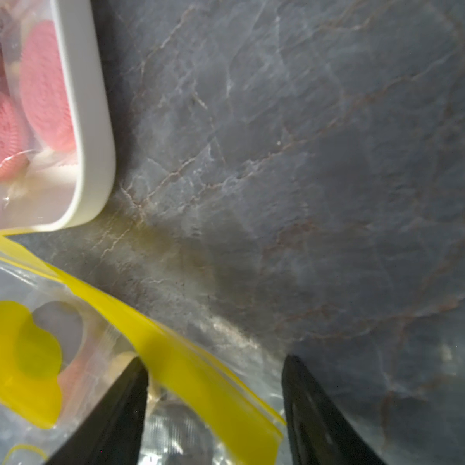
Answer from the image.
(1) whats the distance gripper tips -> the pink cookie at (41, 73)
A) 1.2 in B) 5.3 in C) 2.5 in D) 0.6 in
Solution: B)
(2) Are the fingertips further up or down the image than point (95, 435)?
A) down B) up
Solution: B)
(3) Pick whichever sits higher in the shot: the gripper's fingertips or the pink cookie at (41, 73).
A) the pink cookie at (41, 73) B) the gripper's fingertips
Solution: A)
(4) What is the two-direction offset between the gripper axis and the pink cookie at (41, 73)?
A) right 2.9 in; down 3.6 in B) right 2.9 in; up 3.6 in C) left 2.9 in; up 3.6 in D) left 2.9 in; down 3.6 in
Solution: C)
